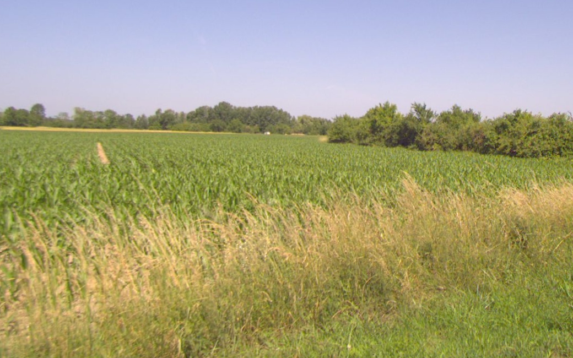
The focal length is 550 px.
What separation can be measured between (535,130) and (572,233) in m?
53.0

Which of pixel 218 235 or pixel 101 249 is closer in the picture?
pixel 101 249

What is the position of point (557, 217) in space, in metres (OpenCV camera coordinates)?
(3.61, 0.50, 6.85)

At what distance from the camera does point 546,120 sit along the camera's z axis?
5450cm

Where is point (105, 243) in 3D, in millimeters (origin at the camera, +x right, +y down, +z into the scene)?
(-2239, 779, 7458)

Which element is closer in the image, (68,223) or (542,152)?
(68,223)

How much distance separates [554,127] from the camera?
52.0 m

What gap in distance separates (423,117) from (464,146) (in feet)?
38.3

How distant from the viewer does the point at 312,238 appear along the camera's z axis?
970 centimetres

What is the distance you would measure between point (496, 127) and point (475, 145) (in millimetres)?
4322

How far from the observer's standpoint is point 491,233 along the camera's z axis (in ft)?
22.8

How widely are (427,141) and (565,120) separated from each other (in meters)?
21.9

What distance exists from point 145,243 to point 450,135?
64.7 meters

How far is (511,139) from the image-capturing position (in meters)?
55.8

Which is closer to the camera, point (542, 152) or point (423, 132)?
point (542, 152)

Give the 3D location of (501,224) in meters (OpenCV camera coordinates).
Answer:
(2.69, 0.56, 6.55)

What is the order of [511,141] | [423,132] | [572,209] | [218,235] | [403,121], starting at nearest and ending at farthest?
[572,209] < [218,235] < [511,141] < [423,132] < [403,121]

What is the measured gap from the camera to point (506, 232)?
22.1ft

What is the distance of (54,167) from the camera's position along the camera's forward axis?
21897mm

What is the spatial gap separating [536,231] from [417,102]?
237 ft

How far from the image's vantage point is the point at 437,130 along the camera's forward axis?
71.5m

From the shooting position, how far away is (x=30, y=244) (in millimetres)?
7566

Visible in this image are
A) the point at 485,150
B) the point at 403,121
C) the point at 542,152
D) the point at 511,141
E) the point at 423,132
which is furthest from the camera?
the point at 403,121
